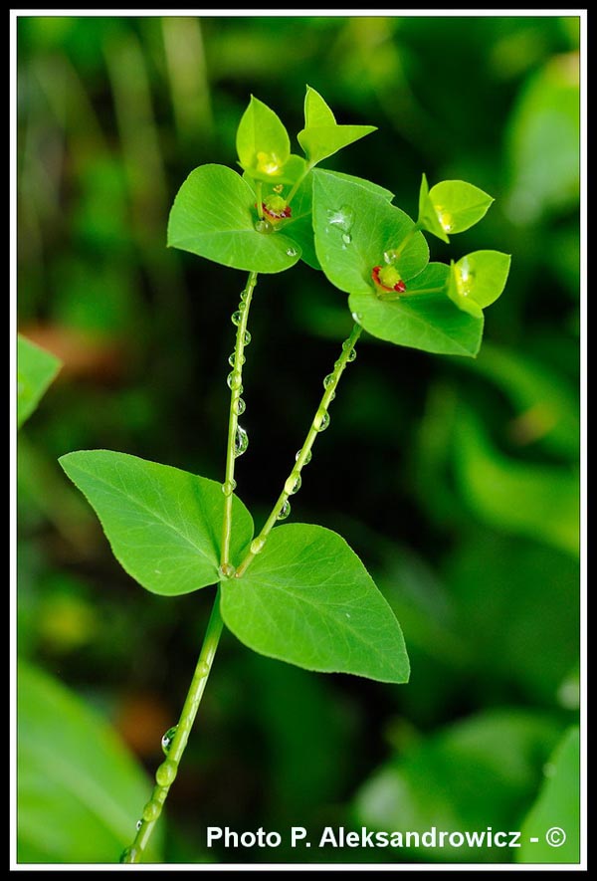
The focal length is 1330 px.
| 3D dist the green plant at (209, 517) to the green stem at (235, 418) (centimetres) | 1.8 |
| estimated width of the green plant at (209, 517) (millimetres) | 44 |
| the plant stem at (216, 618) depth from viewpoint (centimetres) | 13.8 |
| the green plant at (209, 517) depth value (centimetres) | 15.1 |
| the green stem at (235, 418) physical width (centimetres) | 0.1 |
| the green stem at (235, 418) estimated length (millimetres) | 32 |
